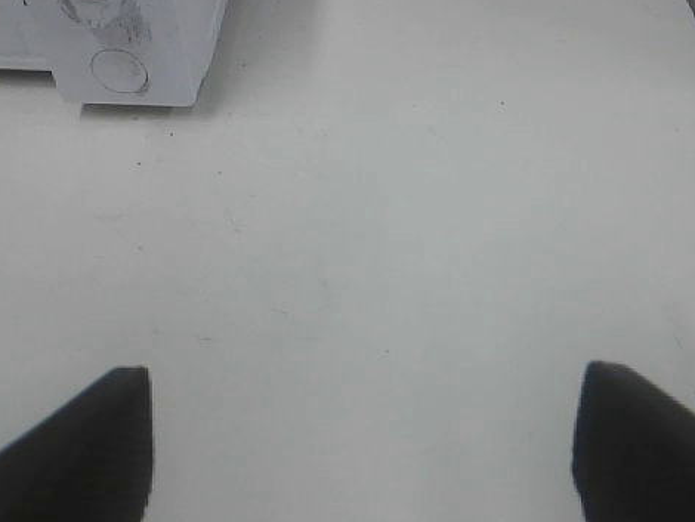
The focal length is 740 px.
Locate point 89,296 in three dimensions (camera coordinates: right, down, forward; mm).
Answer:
(-148, 20, 432)

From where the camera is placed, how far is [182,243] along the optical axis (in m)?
0.457

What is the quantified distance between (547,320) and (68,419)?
1.157 ft

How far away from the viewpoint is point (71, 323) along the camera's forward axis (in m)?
0.420

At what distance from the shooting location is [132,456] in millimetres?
110

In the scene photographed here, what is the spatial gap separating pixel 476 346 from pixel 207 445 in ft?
0.494

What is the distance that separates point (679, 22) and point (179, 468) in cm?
52.7

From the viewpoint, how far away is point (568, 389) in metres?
0.389

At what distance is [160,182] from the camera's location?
491 millimetres

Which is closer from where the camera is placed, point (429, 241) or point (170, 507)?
point (170, 507)

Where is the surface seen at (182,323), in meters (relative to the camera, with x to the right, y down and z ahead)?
(-0.093, 0.035, 0.420)

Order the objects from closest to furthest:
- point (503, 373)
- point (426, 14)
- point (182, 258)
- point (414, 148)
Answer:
1. point (503, 373)
2. point (182, 258)
3. point (414, 148)
4. point (426, 14)

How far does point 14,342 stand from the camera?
413 mm

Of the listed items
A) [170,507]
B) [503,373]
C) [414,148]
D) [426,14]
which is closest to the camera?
[170,507]

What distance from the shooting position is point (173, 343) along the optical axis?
16.20 inches

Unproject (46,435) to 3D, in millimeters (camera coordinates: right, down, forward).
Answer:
(-37, 22, 94)

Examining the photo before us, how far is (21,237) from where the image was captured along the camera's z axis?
18.13 inches

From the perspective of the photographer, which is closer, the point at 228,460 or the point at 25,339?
the point at 228,460

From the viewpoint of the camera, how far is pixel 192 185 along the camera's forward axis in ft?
1.601

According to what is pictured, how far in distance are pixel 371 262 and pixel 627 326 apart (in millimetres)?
150

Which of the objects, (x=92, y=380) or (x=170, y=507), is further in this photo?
(x=92, y=380)

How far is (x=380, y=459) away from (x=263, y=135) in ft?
0.829

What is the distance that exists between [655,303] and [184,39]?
0.334 metres
